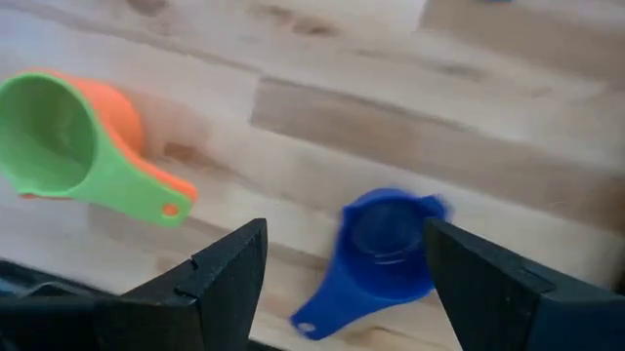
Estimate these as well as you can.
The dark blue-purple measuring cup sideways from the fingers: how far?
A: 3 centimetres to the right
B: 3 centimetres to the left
A
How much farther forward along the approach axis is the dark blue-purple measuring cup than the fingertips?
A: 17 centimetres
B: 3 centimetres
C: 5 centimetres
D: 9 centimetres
D
